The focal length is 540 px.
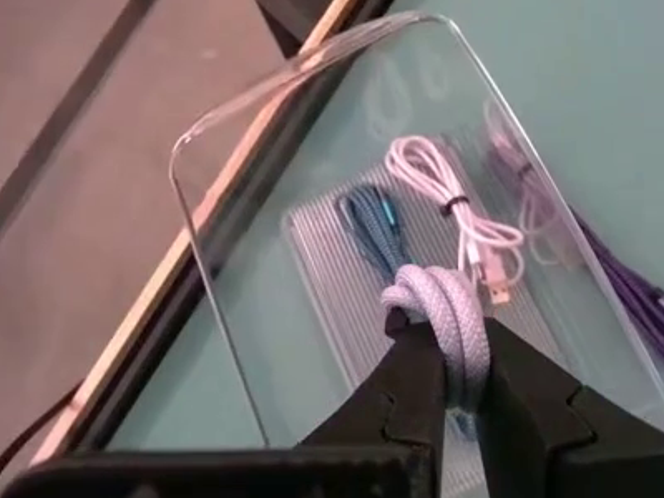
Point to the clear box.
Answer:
(273, 205)

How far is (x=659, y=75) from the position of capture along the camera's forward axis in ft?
0.998

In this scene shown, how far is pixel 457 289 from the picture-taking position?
103 millimetres

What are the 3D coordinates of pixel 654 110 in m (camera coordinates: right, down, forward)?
(0.197, -0.085, 0.302)

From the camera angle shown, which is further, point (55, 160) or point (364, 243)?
point (55, 160)

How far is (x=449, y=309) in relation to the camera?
0.100 metres

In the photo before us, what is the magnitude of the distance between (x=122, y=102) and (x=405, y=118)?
1355 millimetres

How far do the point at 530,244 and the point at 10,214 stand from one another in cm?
158.9

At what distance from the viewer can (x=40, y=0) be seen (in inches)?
66.92

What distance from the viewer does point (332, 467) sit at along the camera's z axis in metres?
0.035

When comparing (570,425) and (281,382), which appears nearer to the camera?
(570,425)

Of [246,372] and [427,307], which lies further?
[246,372]

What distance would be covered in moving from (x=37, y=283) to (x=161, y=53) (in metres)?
0.681

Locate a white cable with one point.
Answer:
(435, 309)

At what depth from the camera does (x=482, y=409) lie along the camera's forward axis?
8.5 cm

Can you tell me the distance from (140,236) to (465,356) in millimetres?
1422

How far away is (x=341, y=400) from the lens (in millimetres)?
333

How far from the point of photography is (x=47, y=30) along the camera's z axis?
1.665 m

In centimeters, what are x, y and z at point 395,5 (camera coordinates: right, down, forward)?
(4.5, -17.0, 37.1)
